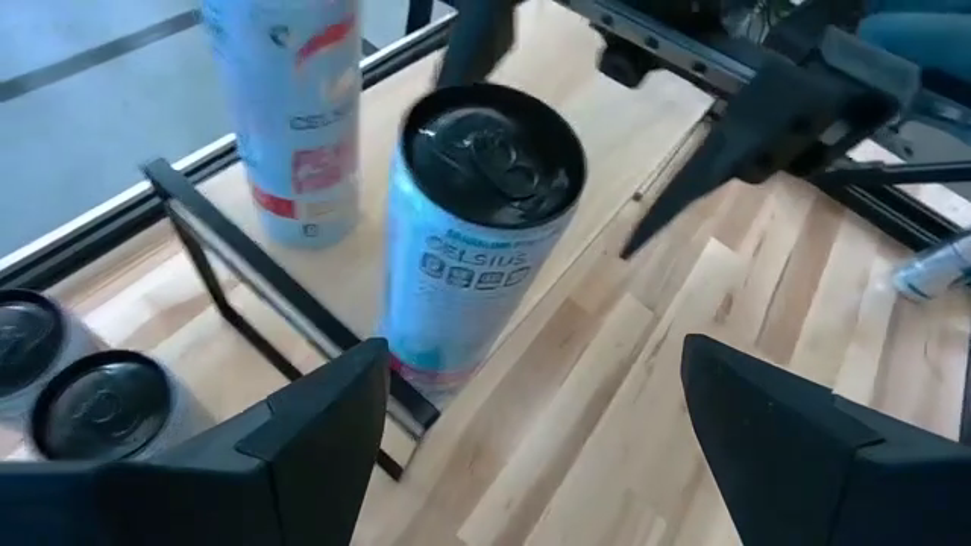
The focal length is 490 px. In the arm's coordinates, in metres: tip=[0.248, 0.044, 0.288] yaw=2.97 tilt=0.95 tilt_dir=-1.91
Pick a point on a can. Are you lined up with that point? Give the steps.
Can: pixel (116, 410)
Where the gripper would land if lowered straight down: (408, 525)
Error right in the image: about -0.144 m
Error up in the image: about 0.024 m
Image right, in the arm's axes = (cos(yaw), sin(yaw)) = (cos(2.97), sin(2.97)) = (-0.985, 0.171)
Image up, in the arm's axes = (-sin(yaw), cos(yaw)) = (-0.171, -0.985)
Move = error right * image right + error up * image up = -0.144 * (-0.985, 0.171) + 0.024 * (-0.171, -0.985) = (0.138, -0.048) m
Goal = tip + move = (0.248, 0.044) + (0.138, -0.048) = (0.386, -0.004) m
Distance to move = sqrt(0.138^2 + (-0.048)^2) = 0.146 m
Lined up (within 0.02 m)? 0.146 >= 0.02, so no
